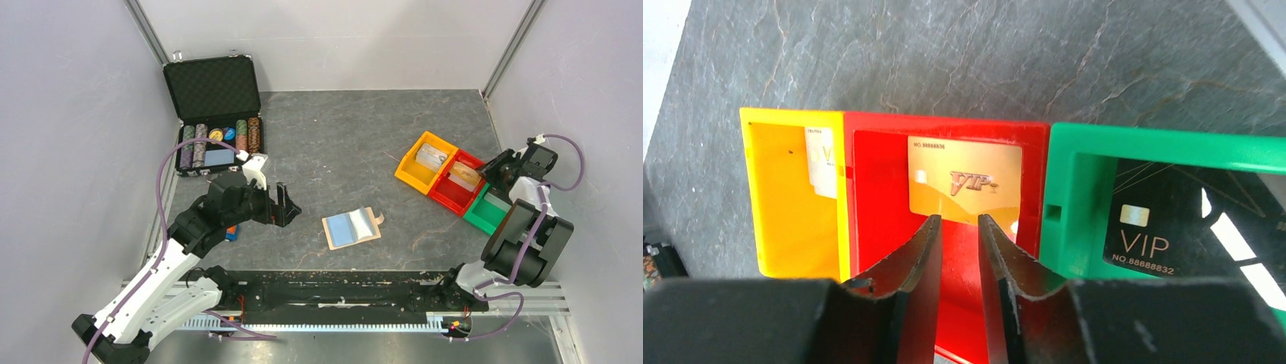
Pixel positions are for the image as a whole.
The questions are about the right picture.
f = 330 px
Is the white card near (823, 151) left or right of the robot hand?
Left, judging by the image.
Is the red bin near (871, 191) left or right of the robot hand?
Left, judging by the image.
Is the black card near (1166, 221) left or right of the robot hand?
Right, judging by the image.
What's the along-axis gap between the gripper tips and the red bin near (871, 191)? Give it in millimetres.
Something like 42 millimetres.
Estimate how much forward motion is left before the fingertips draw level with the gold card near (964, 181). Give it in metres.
About 0.046 metres, forward only.
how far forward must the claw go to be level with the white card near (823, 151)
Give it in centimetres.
Roughly 11.0 centimetres.
